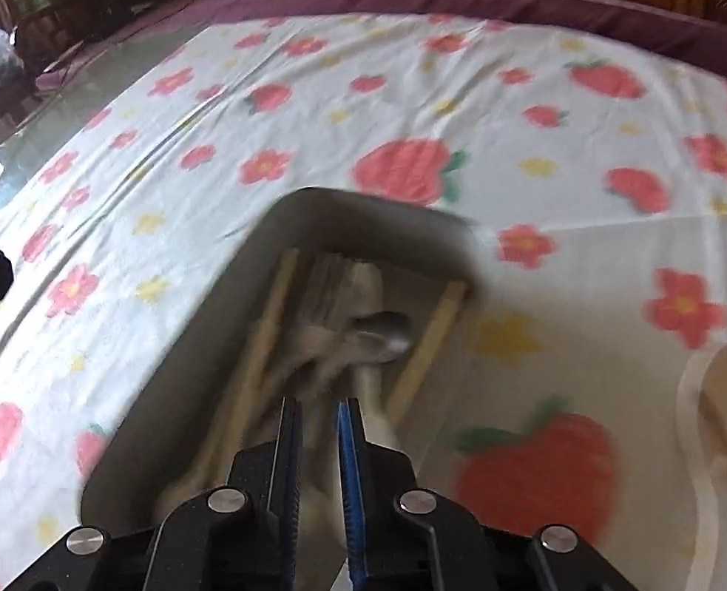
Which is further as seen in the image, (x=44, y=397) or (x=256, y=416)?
(x=44, y=397)

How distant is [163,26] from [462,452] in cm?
137.3

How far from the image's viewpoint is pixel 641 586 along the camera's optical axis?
0.144m

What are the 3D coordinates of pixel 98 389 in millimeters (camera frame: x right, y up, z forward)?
(-166, -60, 249)

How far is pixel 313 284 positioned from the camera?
267mm

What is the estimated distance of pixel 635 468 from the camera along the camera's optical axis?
0.177 m

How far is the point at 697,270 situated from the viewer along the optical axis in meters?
0.231

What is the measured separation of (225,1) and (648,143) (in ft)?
4.082

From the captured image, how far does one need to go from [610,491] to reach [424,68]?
15.44 inches

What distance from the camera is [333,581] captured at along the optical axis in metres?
0.171

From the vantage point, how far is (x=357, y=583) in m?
0.066

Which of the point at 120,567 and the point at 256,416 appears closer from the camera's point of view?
the point at 120,567

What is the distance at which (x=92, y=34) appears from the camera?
122.2 centimetres

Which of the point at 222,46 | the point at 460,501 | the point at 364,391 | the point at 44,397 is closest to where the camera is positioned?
the point at 460,501

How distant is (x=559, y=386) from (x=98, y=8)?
1832 millimetres

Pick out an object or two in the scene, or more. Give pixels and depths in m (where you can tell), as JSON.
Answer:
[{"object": "cream spoon", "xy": [723, 387]}, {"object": "metal tray", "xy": [209, 335], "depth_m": 0.215}]

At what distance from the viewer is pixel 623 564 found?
15.3 cm

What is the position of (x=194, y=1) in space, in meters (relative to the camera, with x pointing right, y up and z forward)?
(-0.516, 0.952, 1.171)
